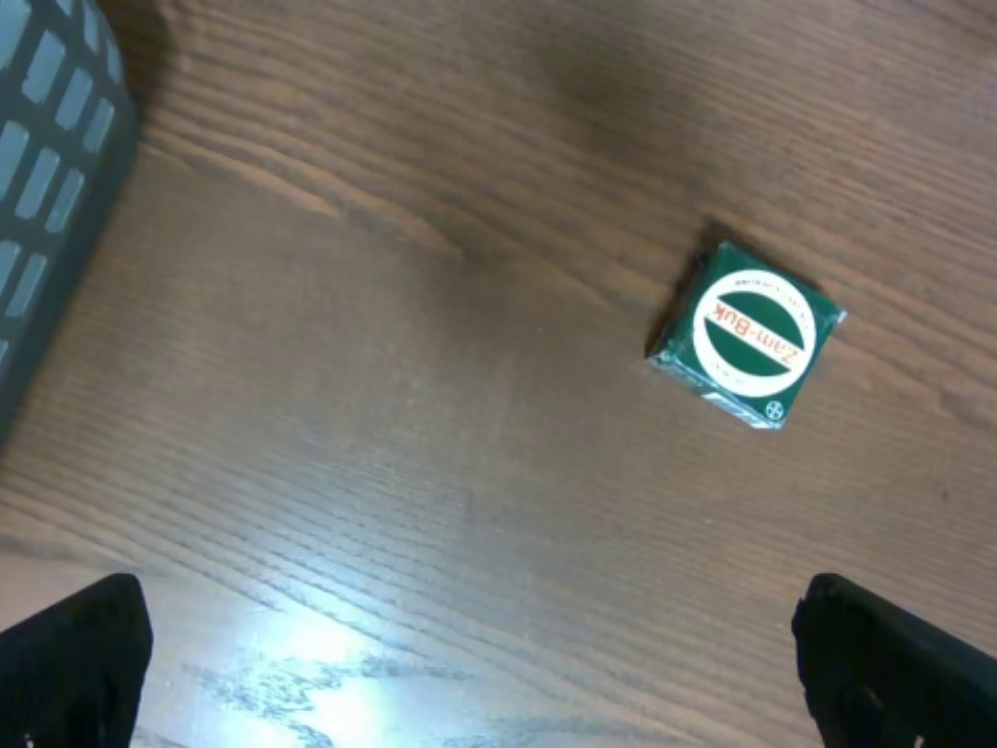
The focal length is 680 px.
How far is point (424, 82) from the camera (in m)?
0.325
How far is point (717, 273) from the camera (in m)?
0.298
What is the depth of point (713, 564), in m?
0.314
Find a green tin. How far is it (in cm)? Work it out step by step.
Location: (740, 345)
Endpoints: (711, 400), (783, 274)
Span in the image = √((783 - 711)² + (400 - 274)²) = 145 px
Real span ≈ 6.4 cm
Depth = focal length · real span / span in the image = 680 · 6.4 / 145 = 30.0 cm
